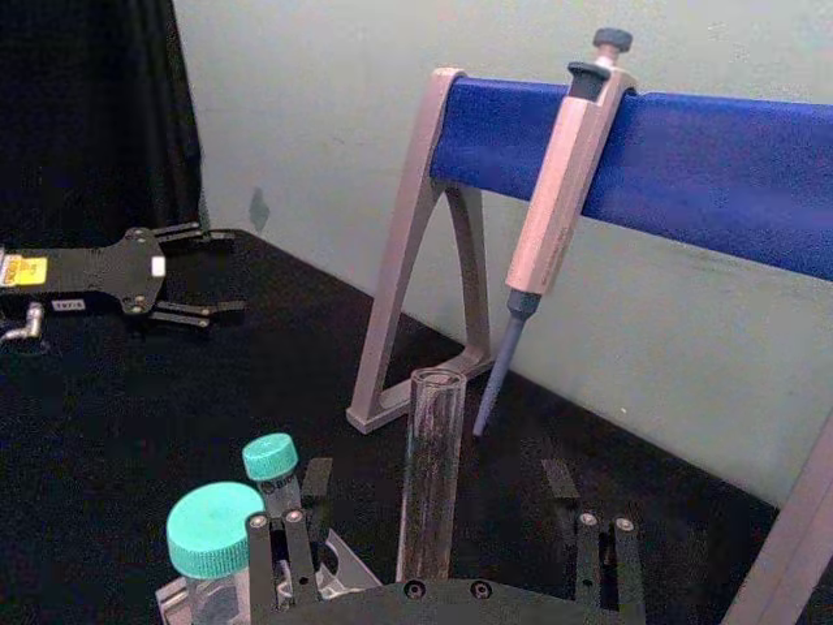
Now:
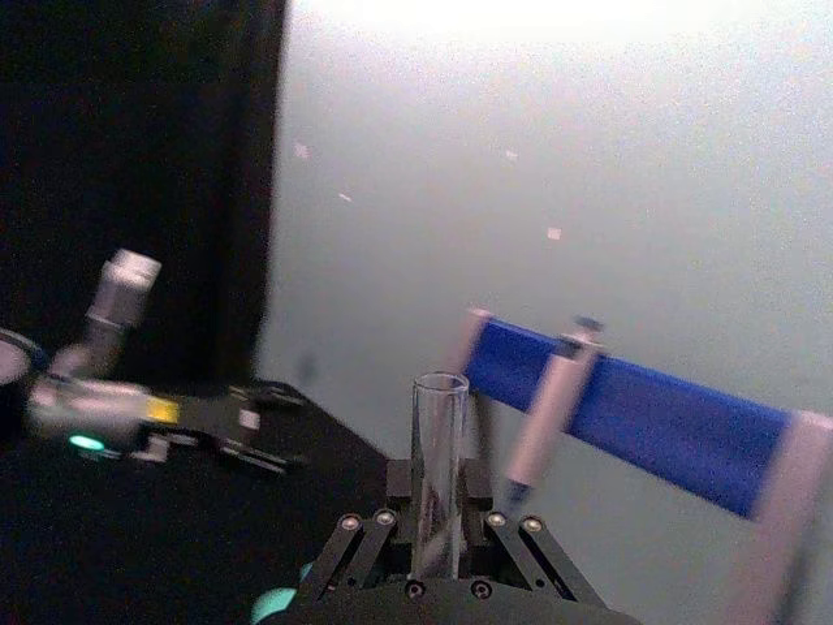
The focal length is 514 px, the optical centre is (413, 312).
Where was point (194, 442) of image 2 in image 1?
[81, 305]
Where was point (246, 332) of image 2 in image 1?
[182, 179]
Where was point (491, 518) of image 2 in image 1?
on the gripper
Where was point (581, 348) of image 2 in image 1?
[605, 78]
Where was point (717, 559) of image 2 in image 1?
[772, 353]
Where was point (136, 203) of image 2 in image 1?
out of view
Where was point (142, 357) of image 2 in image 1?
[65, 224]
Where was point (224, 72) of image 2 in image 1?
out of view
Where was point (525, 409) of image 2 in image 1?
[521, 195]
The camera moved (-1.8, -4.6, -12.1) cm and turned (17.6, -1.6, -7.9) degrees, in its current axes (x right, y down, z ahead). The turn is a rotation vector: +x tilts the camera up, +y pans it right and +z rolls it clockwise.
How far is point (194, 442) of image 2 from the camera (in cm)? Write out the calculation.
Same point in image 1: (81, 305)
Lens distortion: small
With the camera's turn undone = (81, 305) rotated by (-17.6, 1.6, 7.9) degrees = (85, 419)
Shift in x = 85 - 194 = -109 px
Pixels from centre = 85 - 413 = -328 px
Depth = (focal length * move right - pixels from centre * move ahead) / shift = (514 * (-1.8) - (-328) * (-12.1)) / (-109) = (-925.2 - 3968.8) / (-109) = -4894 / (-109) = 44.9 cm
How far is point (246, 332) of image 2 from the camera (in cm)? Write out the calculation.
Same point in image 1: (182, 179)
Lens distortion: small
With the camera's turn undone = (182, 179) rotated by (-17.6, 1.6, 7.9) degrees = (216, 312)
Shift in x = 216 - 246 = -30 px
Pixels from centre = 216 - 413 = -197 px
Depth = (focal length * move right - pixels from centre * move ahead) / shift = (514 * (-1.8) - (-197) * (-12.1)) / (-30) = (-925.2 - 2383.7) / (-30) = -3308.9 / (-30) = 110.3 cm
